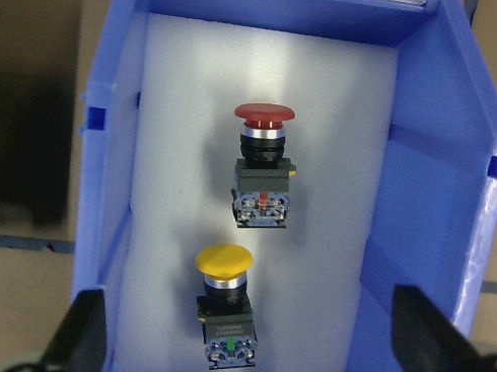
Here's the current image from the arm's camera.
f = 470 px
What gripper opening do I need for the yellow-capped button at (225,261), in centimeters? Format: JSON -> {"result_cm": 3.7}
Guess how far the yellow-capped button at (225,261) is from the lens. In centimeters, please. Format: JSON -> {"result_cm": 31.4}
